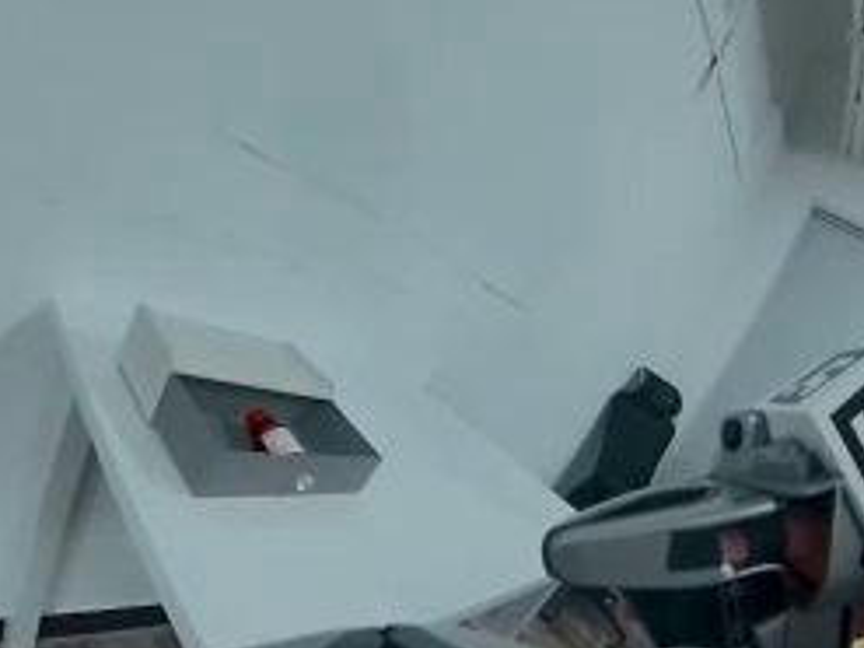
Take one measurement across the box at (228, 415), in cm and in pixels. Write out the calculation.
Physical span ≈ 27.4 cm
Edge pixels: (132, 390), (378, 456)
Span in the image = √((378 − 132)² + (456 − 390)²) = 255 px
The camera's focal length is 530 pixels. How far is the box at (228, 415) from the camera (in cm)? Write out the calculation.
Distance = focal length × physical span ÷ span in the image = 530 × 27.4 ÷ 255 = 56.9 cm
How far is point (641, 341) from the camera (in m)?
2.038
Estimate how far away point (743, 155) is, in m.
1.878
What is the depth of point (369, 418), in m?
0.820
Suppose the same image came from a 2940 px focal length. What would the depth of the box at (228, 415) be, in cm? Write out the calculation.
Distance = focal length × physical span ÷ span in the image = 2940 × 27.4 ÷ 255 = 315.9 cm
